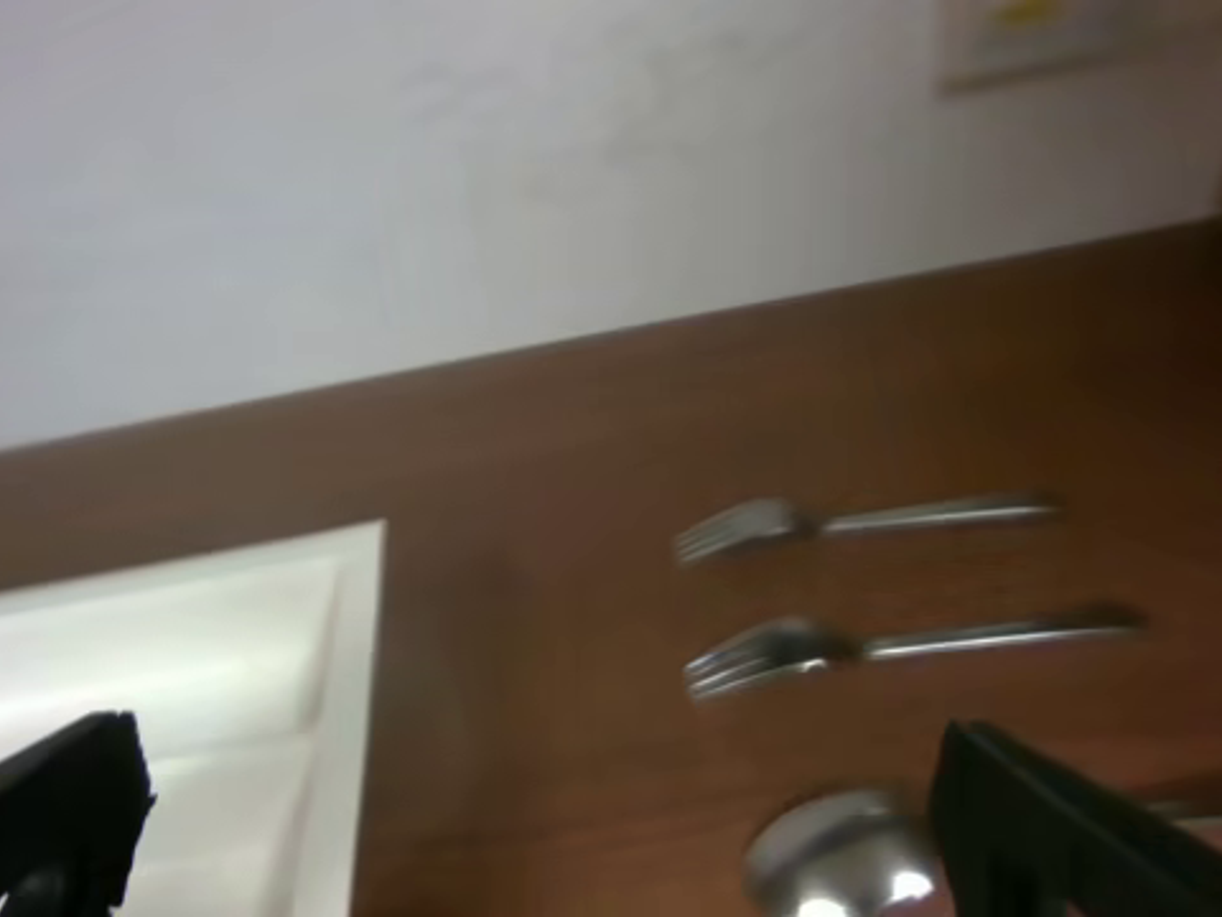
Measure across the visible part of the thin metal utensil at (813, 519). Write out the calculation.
Actual size ~ 17.5 cm
Edges: (678, 536), (1032, 493)
Apparent size = sqrt((1032 - 678)**2 + (536 - 493)**2) = 357 px
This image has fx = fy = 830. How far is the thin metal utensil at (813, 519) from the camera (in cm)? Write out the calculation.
Distance from the camera = focal length * actual size / apparent size = 830 * 17.5 / 357 = 40.7 cm
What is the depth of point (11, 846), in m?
0.072
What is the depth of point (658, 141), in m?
0.561
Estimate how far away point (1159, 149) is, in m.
0.590
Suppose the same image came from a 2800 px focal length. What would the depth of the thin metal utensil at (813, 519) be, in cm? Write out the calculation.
Distance from the camera = focal length * actual size / apparent size = 2800 * 17.5 / 357 = 137.3 cm
